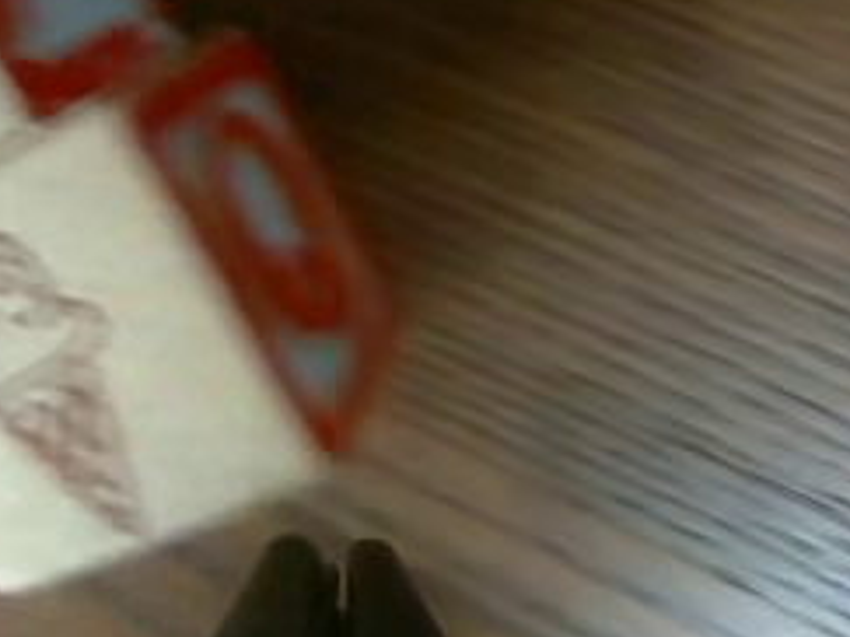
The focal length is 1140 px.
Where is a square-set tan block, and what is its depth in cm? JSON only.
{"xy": [106, 327], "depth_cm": 7.4}
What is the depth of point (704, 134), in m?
0.095
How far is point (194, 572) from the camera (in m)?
0.120
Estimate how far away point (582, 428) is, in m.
0.105
